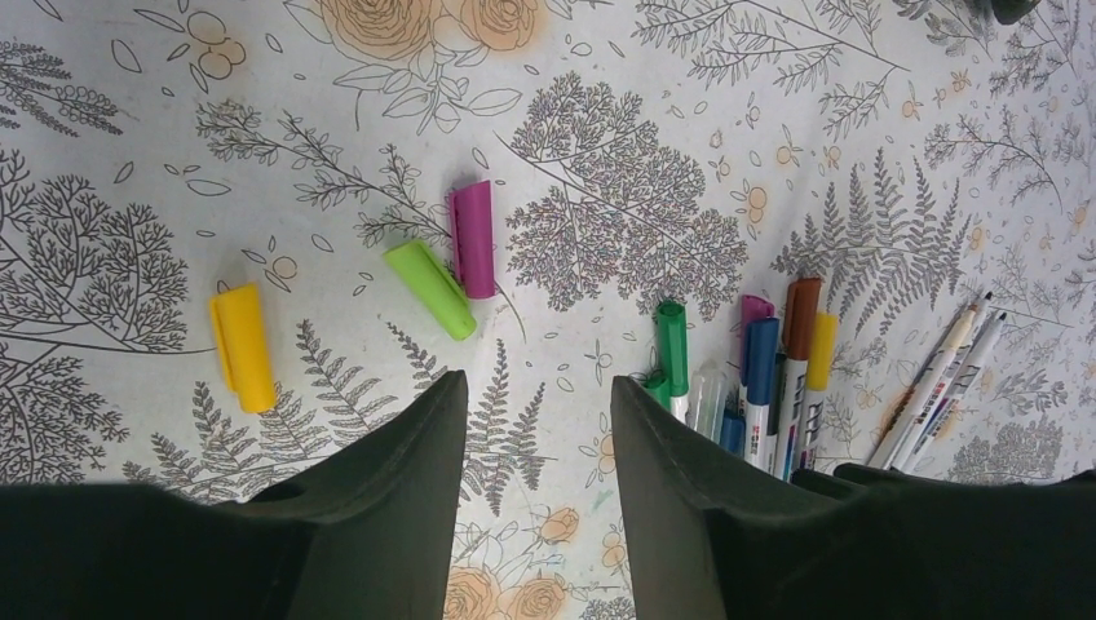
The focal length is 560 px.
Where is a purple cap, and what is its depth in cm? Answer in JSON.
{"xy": [469, 200], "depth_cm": 19.2}
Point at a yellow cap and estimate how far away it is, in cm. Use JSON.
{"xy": [234, 306], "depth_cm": 16.9}
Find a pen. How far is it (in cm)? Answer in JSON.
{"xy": [804, 289], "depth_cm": 27.1}
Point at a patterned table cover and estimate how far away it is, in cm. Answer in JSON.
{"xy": [724, 145], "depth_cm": 24.3}
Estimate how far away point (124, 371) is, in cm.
16.9
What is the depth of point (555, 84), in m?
0.205
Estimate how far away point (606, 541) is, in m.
0.266
